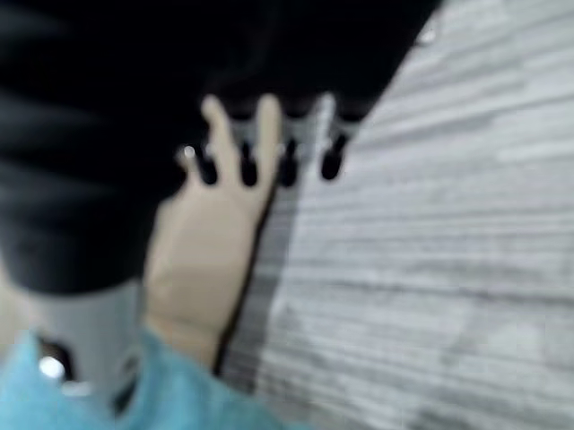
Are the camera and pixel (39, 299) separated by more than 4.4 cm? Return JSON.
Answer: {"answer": true}
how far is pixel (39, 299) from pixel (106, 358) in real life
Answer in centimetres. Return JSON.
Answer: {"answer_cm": 3.9}
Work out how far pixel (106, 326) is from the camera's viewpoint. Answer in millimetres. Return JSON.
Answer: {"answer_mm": 114}
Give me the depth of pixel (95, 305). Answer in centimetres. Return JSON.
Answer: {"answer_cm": 10.7}
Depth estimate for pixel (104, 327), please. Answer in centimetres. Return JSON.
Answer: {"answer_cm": 11.4}
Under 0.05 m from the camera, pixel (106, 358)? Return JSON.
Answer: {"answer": false}
